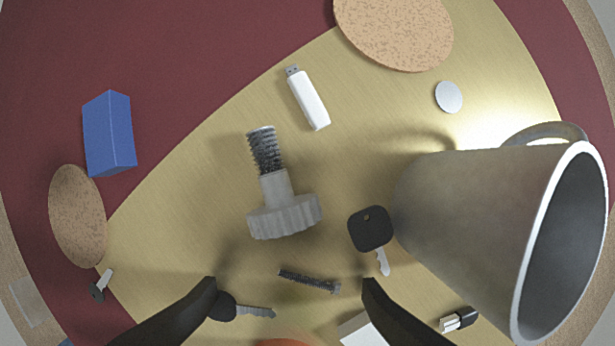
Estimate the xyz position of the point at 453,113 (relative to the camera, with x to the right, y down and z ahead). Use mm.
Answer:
(99, -40, 142)

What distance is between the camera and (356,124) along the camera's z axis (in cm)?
14.0

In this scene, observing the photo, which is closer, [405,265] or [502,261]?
[502,261]

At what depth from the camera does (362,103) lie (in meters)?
0.140

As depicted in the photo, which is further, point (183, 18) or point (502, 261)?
point (183, 18)

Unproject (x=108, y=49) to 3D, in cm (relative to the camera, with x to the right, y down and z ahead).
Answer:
(-16.5, -10.2, 13.4)

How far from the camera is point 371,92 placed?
0.459 feet

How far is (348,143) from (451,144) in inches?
2.85

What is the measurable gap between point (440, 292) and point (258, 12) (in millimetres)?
238

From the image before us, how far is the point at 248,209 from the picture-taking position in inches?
5.54

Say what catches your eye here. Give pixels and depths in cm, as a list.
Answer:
- bolt (311, 281): 13.7 cm
- key (232, 308): 14.0 cm
- mug (499, 222): 5.4 cm
- block (360, 333): 13.1 cm
- plug (307, 97): 13.1 cm

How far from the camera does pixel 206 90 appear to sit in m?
0.138

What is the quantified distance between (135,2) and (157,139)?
0.433 ft

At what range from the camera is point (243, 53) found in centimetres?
13.8

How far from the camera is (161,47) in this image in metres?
0.136

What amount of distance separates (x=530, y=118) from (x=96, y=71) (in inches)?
14.60

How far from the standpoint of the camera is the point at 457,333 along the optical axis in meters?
0.150
